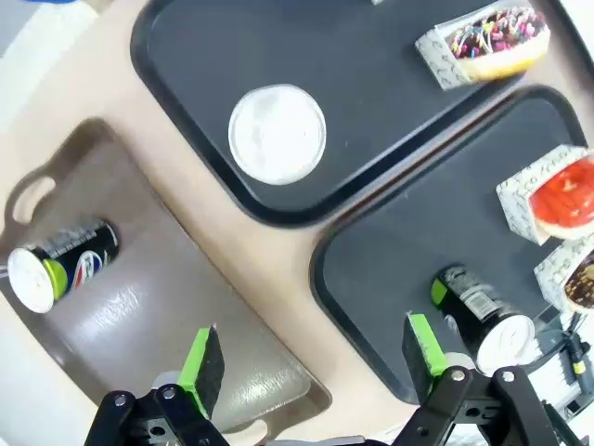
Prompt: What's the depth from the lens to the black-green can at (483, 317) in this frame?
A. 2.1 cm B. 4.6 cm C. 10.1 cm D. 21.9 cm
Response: D

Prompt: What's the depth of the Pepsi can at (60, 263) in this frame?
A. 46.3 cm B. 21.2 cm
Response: B

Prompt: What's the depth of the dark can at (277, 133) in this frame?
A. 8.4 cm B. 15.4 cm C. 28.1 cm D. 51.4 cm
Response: C

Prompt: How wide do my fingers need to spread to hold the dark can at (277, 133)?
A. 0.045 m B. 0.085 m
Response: B

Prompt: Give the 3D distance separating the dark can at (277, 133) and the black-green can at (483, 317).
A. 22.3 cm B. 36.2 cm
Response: A

